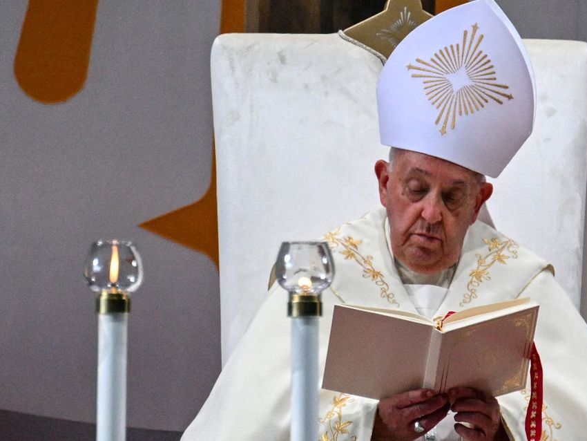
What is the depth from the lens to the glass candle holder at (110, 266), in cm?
1050.6
